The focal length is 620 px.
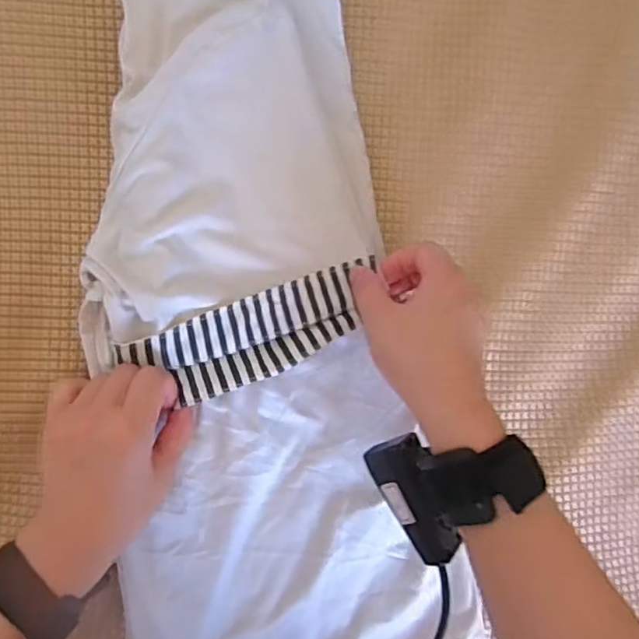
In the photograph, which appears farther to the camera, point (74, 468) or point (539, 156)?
point (539, 156)

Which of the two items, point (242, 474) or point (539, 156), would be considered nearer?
point (242, 474)

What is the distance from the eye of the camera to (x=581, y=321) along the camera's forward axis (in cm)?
48.4

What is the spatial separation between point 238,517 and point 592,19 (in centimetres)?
41.7

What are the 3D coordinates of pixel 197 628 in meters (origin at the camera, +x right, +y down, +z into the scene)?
(-0.084, 0.205, 0.405)

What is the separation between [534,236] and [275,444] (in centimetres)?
23.4

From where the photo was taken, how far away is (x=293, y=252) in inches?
15.68

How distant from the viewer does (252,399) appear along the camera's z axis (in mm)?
404

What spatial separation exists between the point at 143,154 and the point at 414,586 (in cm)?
34.1

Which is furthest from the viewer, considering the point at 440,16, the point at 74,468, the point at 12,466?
the point at 440,16

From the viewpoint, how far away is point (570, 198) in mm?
478

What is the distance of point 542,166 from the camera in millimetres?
467

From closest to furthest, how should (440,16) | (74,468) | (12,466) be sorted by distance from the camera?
(74,468), (12,466), (440,16)

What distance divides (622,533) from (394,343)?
27.3 cm

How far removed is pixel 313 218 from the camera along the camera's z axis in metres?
0.40

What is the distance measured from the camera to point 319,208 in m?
0.40

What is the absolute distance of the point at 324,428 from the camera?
424 millimetres

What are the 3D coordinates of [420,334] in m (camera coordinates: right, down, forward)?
(0.051, 0.008, 0.354)

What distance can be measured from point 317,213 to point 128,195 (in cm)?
12.2

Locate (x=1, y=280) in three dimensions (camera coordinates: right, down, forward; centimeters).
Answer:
(-20.4, -2.5, 36.2)

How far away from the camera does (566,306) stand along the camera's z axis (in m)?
0.48

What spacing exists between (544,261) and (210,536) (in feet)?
0.99

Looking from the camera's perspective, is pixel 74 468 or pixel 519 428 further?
pixel 519 428
